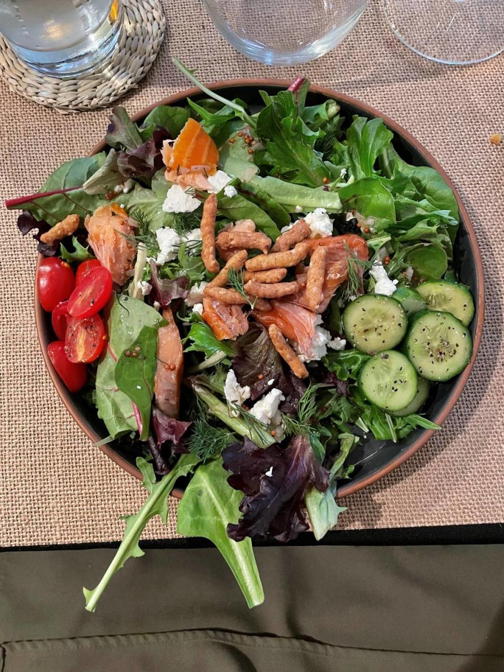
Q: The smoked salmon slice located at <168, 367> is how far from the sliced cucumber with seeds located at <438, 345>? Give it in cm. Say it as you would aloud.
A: Fifteen centimetres.
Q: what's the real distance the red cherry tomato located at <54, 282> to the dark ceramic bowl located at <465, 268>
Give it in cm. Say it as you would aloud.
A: Twenty-four centimetres.
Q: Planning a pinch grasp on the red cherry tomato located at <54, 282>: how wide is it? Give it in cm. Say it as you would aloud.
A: Two centimetres.
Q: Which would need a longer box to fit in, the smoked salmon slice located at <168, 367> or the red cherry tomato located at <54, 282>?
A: The smoked salmon slice.
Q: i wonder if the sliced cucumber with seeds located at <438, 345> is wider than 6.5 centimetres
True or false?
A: False.
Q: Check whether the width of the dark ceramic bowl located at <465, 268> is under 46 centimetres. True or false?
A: True.
